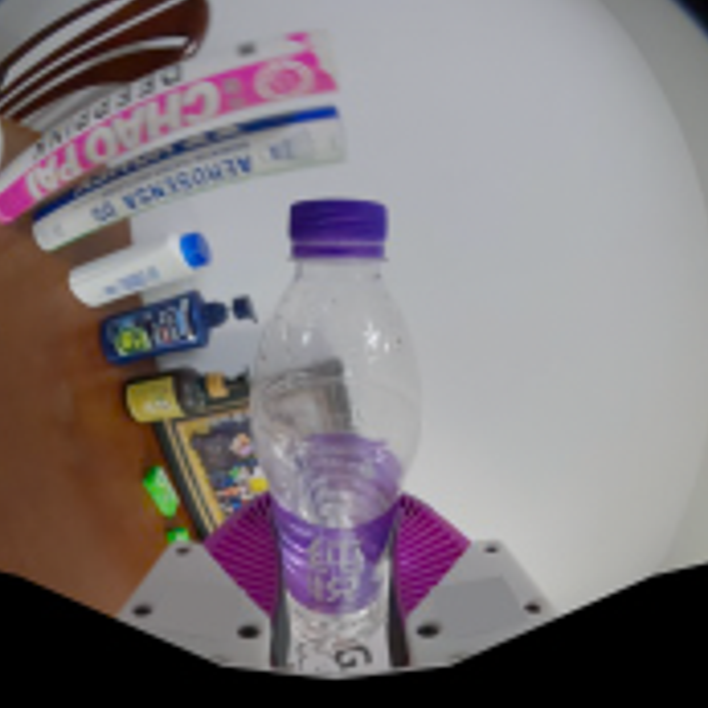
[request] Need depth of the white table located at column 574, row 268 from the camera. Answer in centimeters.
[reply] About 64.9 cm
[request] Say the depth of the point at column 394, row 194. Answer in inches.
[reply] About 23.0 in
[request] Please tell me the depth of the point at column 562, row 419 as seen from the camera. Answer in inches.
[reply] About 28.6 in
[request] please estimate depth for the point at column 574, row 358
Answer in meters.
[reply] About 0.693 m
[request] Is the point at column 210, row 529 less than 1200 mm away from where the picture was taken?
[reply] Yes
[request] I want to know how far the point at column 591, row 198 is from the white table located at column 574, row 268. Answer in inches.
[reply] About 7.3 in
